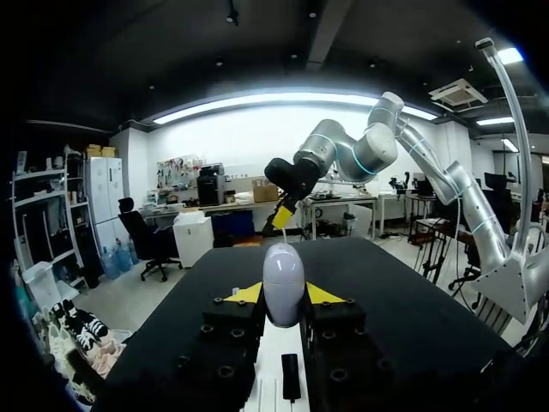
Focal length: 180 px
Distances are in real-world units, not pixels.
**Question:** how far away is the spot at pixel [320, 142] from the spot at pixel [159, 164]
No need to be exact.
**Answer:** My estimate is 382 centimetres.

**Question:** Which of the board at [272, 349] and the case at [283, 283] is at the front, depth-wise?
**Answer:** The case, by the look of it.

**Question:** What distance separates the board at [272, 349] from the case at [283, 283]? No need to be exact.
**Answer:** 22 centimetres or so.

**Question:** What's the camera's distance to the spot at pixel [340, 172]? No need to be exact.
**Answer:** 47 centimetres, roughly.

**Question:** How long would a straight line from the spot at pixel [340, 172] to the spot at pixel [426, 112] be? No need to be exact.
**Answer:** Just about 406 centimetres.

**Question:** What's the distance between the spot at pixel [343, 119] and the spot at pixel [426, 188]? No need to be exact.
**Answer:** Straight line: 197 centimetres.

**Question:** Given the spot at pixel [159, 164] and the spot at pixel [426, 188], return the one farther from the camera.
**Answer:** The more distant is the spot at pixel [159, 164].

**Question:** checking depth order, the spot at pixel [320, 142] or the spot at pixel [334, 110] nearer the camera?
**Answer:** That's the spot at pixel [320, 142].

